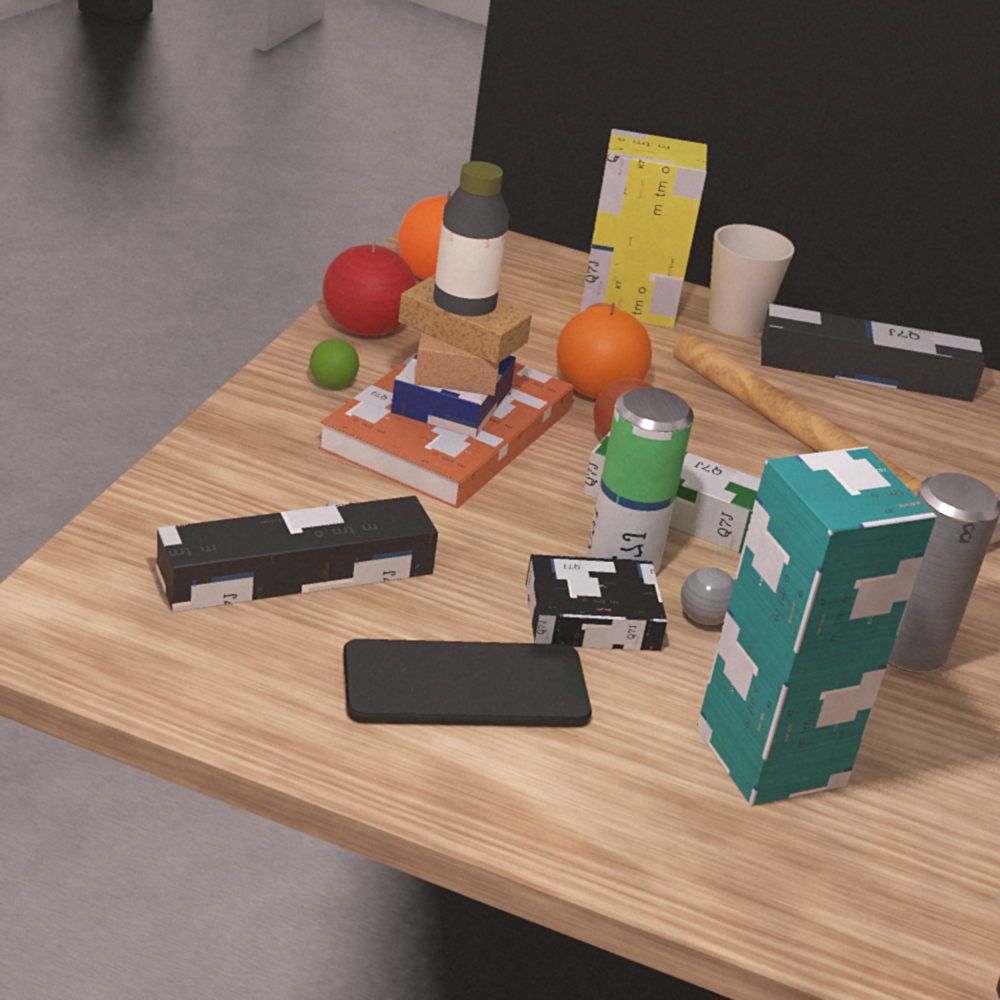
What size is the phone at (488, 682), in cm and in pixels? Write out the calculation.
True span: about 15.3 cm
Edges: (344, 680), (585, 685)
Apparent span = sqrt((585 - 344)^2 + (685 - 680)^2) = 241 px
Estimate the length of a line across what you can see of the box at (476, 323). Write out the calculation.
True span: about 9.9 cm
Edges: (402, 293), (525, 343)
Apparent span = sqrt((525 - 402)^2 + (343 - 293)^2) = 133 px
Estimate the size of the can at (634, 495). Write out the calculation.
True span: about 12.1 cm
Edges: (621, 558), (659, 388)
Apparent span = sqrt((659 - 621)^2 + (558 - 388)^2) = 174 px
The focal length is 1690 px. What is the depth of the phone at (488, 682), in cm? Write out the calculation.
Depth = focal length * true span / apparent span = 1690 * 15.3 / 241 = 107.3 cm
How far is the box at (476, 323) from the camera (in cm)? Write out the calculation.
Depth = focal length * true span / apparent span = 1690 * 9.9 / 133 = 125.8 cm
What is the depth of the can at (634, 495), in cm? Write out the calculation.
Depth = focal length * true span / apparent span = 1690 * 12.1 / 174 = 117.5 cm
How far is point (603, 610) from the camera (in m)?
1.115
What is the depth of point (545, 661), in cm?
109.3
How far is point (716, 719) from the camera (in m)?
1.044
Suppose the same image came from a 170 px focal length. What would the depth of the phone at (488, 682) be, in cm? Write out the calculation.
Depth = focal length * true span / apparent span = 170 * 15.3 / 241 = 10.8 cm
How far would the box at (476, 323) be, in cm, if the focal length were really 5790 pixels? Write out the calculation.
Depth = focal length * true span / apparent span = 5790 * 9.9 / 133 = 431.0 cm
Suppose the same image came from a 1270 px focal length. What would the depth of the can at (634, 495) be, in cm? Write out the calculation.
Depth = focal length * true span / apparent span = 1270 * 12.1 / 174 = 88.3 cm
